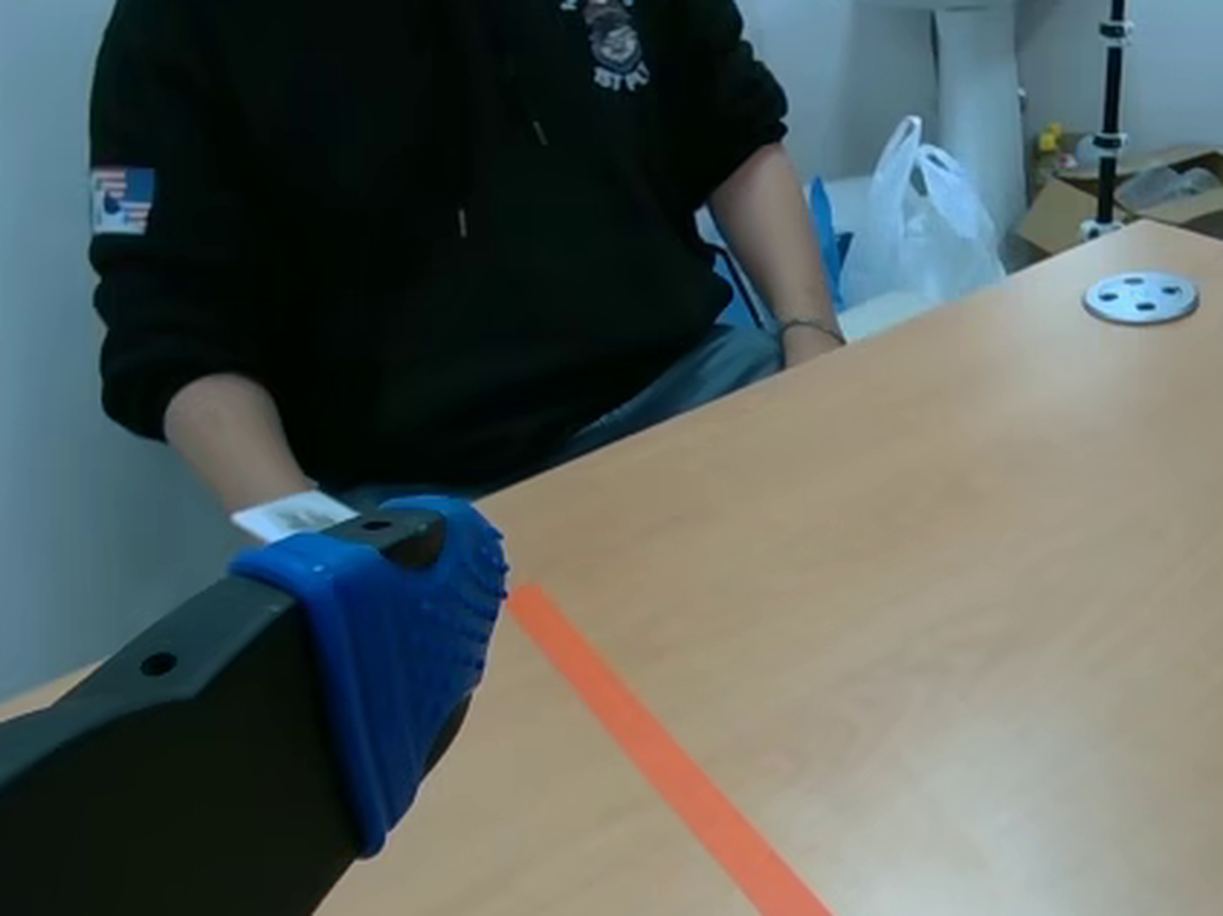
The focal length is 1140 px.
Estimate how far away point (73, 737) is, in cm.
7.0
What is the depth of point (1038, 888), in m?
0.407
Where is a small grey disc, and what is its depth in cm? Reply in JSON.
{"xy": [1137, 297], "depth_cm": 79.4}
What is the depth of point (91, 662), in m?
0.996
